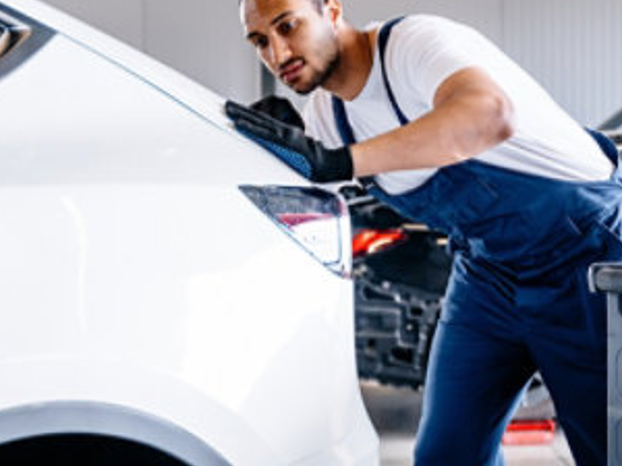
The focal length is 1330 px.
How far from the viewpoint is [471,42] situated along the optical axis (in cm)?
236

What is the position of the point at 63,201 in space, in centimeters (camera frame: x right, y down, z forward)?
(-30, -4, 163)

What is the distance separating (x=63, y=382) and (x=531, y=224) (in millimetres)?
1086

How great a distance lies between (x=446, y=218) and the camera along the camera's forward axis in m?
2.51

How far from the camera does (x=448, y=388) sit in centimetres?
261

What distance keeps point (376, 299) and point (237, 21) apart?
486cm

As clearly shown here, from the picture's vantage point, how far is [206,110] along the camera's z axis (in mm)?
1883

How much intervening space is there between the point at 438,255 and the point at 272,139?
11.3 feet

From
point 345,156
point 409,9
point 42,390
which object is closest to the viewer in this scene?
point 42,390

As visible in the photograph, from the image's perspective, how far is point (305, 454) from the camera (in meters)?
1.79

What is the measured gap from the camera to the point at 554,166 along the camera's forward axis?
2.42 meters

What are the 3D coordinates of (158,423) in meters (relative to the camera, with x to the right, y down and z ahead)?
(-0.18, 0.23, 1.66)

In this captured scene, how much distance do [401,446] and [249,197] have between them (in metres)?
3.87

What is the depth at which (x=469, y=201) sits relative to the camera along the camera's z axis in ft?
8.00

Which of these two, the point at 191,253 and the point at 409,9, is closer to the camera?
the point at 191,253

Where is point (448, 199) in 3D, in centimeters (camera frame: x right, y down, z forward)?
(25, -6, 245)

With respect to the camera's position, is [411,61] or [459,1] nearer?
[411,61]

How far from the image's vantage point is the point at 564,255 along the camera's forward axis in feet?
7.99

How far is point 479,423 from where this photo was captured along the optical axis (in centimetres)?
259

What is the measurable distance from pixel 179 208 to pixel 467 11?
27.4 ft

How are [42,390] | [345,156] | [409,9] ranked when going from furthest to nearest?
[409,9]
[345,156]
[42,390]

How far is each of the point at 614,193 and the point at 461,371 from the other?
0.46m
